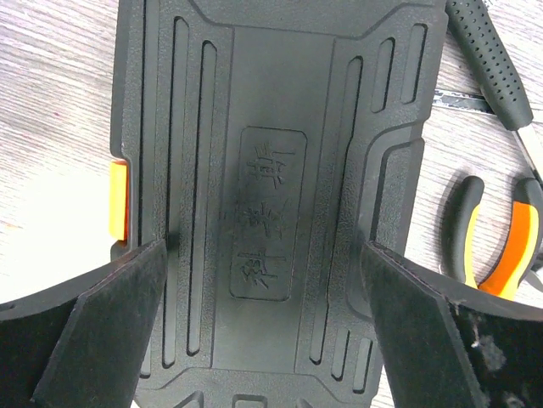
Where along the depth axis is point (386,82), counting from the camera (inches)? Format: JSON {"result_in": 5.5}
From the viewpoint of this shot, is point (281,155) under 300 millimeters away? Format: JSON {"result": true}
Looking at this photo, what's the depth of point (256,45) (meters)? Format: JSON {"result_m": 0.135}
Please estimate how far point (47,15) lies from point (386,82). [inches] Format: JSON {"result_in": 7.7}
